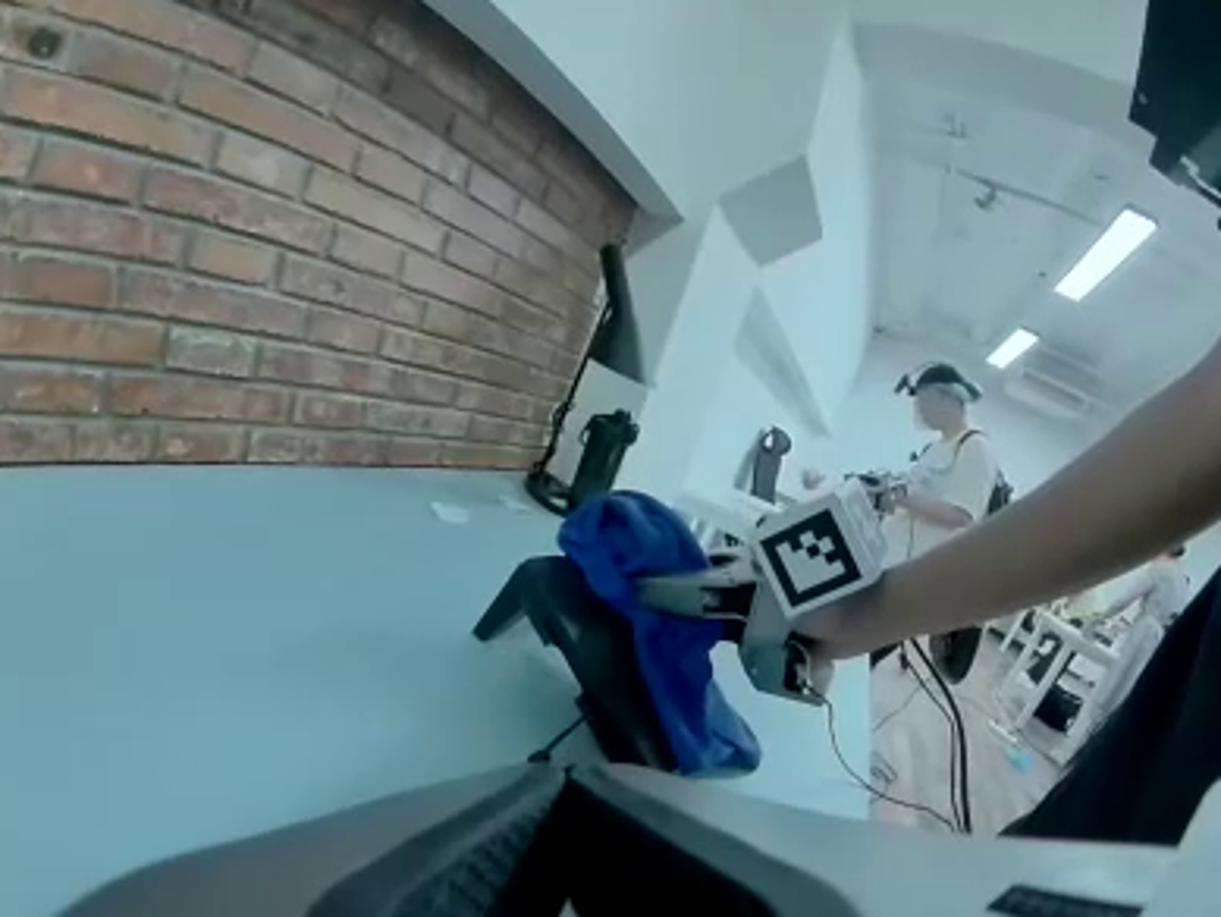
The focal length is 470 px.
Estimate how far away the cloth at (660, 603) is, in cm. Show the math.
Physical size ~ 26.1 cm
Opposite edges: (604, 497), (749, 768)
Size in pixels = sqrt((749 - 604)**2 + (768 - 497)**2) = 307 px
Distance from the camera = focal length * physical size / size in pixels = 470 * 26.1 / 307 = 40.0 cm
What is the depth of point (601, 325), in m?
0.858
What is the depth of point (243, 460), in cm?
57.8
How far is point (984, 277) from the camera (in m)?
3.162
